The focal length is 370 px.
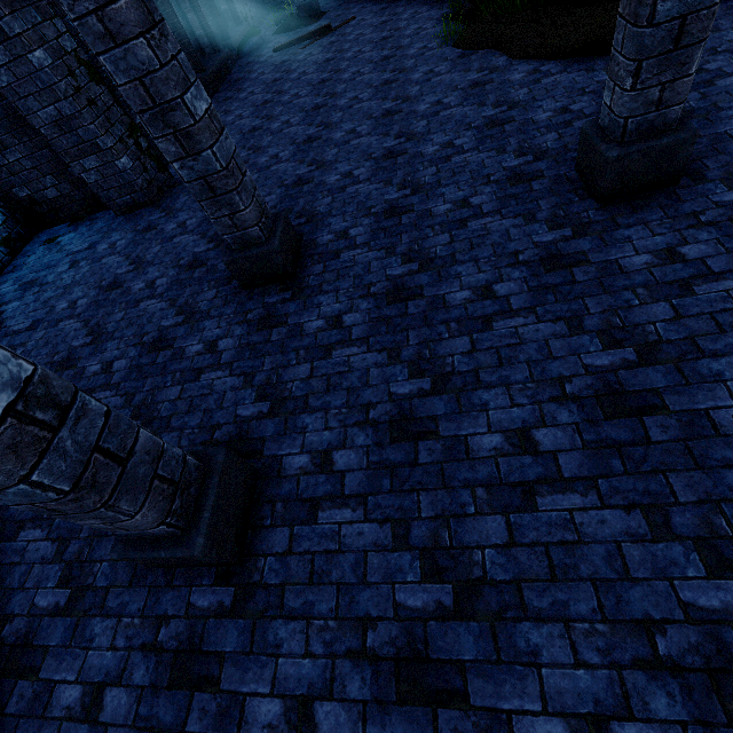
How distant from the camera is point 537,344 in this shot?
117 inches

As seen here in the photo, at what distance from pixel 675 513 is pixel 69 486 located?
3.18 m

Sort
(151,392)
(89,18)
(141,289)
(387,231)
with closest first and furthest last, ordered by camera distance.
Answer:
(89,18), (151,392), (387,231), (141,289)

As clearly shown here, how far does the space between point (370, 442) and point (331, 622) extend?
3.92ft

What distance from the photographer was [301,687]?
7.00 feet

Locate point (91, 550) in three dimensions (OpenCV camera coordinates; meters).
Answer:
(-2.32, 1.55, 3.09)

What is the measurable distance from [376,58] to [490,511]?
32.5ft

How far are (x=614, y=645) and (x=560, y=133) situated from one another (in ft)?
17.1

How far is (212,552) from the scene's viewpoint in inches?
93.3

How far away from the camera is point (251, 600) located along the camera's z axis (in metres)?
2.49

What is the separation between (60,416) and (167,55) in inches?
116

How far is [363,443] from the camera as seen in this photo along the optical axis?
115 inches

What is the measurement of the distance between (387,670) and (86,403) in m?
2.17

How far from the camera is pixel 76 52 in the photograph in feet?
19.4

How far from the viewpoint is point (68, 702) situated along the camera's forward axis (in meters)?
2.46

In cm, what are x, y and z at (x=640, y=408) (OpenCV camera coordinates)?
(184, 28, 246)

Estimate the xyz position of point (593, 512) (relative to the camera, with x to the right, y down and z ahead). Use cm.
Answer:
(137, 88, 221)

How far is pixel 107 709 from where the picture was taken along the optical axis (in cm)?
237

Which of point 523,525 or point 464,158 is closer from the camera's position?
point 523,525

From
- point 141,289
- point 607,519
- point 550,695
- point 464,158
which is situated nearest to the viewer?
point 550,695

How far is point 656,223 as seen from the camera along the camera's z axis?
130 inches

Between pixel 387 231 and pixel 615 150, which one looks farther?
pixel 387 231
